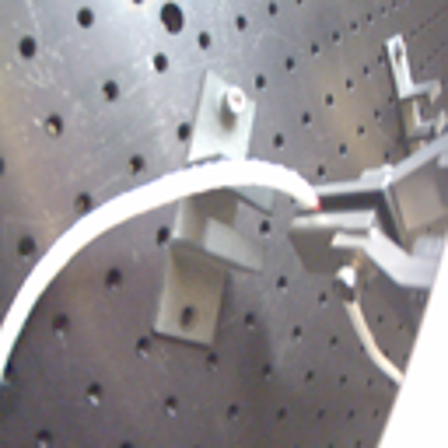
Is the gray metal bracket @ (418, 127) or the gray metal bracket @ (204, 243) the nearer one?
the gray metal bracket @ (204, 243)
